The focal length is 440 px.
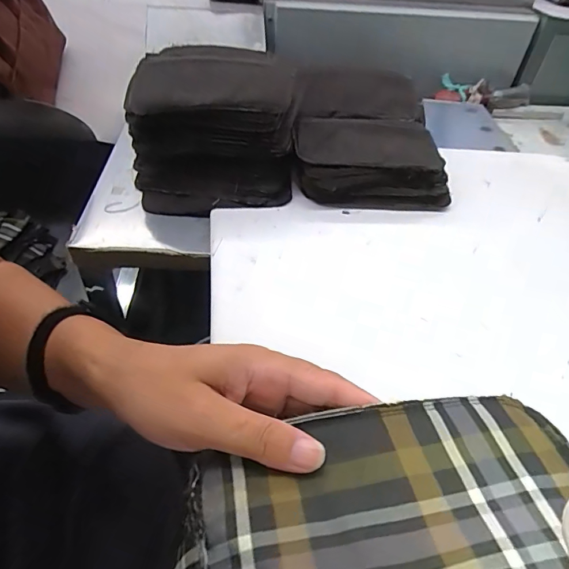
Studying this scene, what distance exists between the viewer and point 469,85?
1059 mm

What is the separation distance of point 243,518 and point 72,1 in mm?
1149

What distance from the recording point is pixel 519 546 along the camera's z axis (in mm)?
191

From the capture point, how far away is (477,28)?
1068mm

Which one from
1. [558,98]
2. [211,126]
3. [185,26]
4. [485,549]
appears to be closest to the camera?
[485,549]

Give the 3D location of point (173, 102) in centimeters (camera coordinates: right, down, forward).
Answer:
(-13.0, -21.3, 51.6)

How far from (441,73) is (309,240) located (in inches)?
30.35

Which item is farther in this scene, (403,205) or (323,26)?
(323,26)

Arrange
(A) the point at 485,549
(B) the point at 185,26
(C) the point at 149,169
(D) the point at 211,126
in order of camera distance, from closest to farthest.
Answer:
(A) the point at 485,549 < (D) the point at 211,126 < (C) the point at 149,169 < (B) the point at 185,26

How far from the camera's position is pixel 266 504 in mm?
212

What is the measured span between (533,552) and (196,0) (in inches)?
46.18

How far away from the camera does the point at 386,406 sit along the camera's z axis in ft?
0.803

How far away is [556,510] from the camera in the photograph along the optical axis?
0.673 feet

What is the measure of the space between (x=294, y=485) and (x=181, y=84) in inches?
18.97

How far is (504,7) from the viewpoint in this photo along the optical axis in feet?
3.547

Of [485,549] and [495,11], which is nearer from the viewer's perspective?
[485,549]

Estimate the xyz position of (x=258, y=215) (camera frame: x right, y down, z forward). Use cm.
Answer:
(-3.3, -8.7, 55.2)

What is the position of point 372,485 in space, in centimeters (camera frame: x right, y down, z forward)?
(4.3, 9.8, 21.6)

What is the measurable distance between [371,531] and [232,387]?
0.095 m

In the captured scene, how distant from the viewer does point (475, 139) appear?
0.833 m

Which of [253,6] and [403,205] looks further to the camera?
[253,6]

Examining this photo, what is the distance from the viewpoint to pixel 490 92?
3.510 ft

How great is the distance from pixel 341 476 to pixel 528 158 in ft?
2.288
